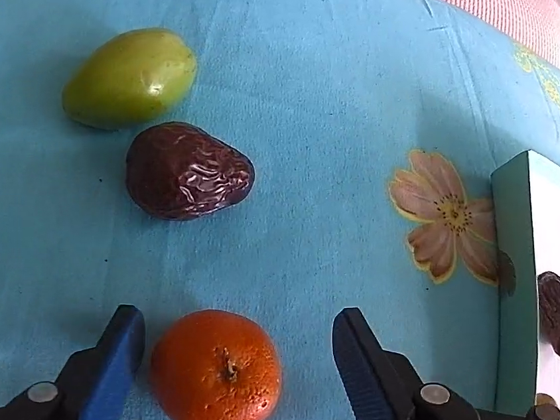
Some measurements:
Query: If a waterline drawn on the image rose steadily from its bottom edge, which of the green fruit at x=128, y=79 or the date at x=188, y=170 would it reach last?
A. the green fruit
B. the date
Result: A
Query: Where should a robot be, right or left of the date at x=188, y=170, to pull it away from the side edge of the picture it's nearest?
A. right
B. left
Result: A
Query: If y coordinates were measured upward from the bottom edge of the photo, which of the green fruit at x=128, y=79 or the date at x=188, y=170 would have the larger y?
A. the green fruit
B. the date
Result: A
